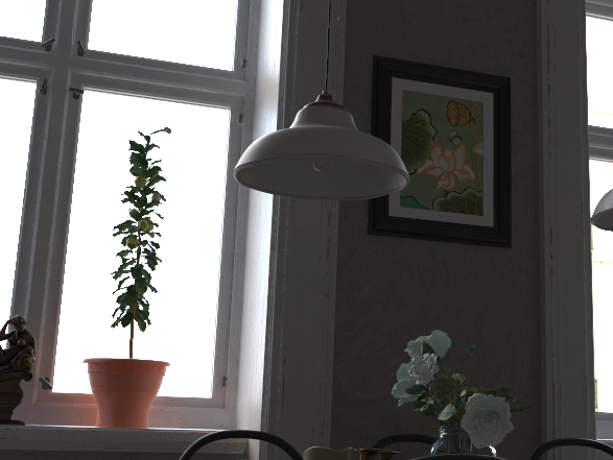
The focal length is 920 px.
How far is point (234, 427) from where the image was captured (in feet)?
10.3

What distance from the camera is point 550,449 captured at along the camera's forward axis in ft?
9.41

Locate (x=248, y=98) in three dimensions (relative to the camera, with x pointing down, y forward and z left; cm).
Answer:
(-48, 336, 21)

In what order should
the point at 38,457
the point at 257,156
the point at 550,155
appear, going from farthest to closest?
the point at 550,155
the point at 38,457
the point at 257,156

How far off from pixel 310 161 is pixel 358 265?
2.97 feet

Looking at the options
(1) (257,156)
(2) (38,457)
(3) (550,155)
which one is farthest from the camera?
(3) (550,155)

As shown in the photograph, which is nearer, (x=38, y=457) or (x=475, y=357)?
(x=38, y=457)

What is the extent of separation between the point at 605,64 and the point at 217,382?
621 centimetres

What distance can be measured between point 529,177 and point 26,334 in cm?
174

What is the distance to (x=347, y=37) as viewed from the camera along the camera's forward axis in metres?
3.11

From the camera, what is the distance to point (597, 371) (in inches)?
301

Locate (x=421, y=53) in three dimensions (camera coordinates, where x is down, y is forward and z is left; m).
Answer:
(-0.61, 3.18, -0.40)

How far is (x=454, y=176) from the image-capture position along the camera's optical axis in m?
3.12

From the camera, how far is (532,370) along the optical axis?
10.1 ft

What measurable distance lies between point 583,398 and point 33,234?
190 cm

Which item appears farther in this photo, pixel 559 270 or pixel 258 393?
pixel 559 270

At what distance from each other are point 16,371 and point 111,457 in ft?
1.26

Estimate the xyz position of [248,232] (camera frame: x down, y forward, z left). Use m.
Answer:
(0.01, 3.24, 0.20)

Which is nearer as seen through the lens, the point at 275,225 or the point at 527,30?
the point at 275,225

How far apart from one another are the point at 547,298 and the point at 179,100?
4.82 feet

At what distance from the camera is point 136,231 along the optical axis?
302 cm

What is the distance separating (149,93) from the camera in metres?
3.29

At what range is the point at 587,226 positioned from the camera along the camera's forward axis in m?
3.21
